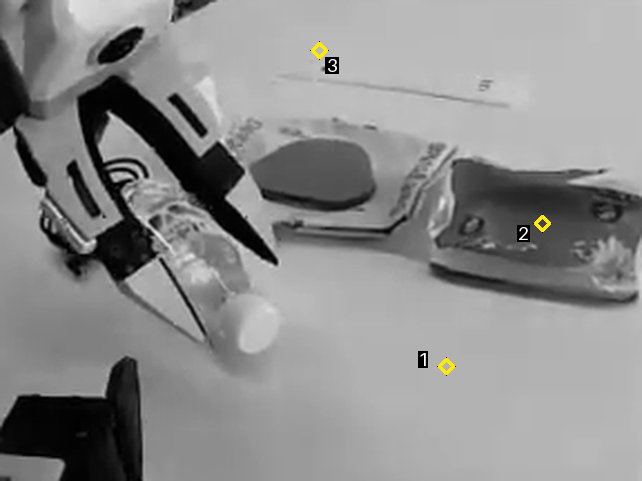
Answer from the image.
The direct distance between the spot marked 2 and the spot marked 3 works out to 45 centimeters.
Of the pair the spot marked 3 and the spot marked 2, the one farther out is the spot marked 3.
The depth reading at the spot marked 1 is 26 centimeters.
